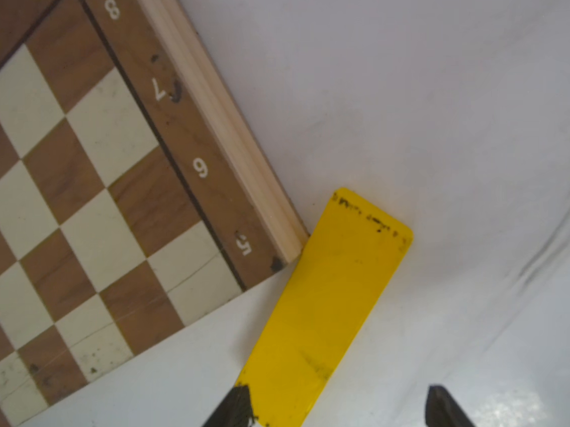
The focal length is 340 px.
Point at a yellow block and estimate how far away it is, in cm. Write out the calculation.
Location: (358, 245)
Edges: (282, 294), (353, 337)
Span in pixels = sqrt((353 - 282)**2 + (337 - 294)**2) = 83 px
Real span ~ 2.9 cm
Depth = focal length * real span / span in pixels = 340 * 2.9 / 83 = 11.9 cm
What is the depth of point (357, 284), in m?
0.12
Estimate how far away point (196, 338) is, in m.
0.15
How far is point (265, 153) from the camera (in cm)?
12.5
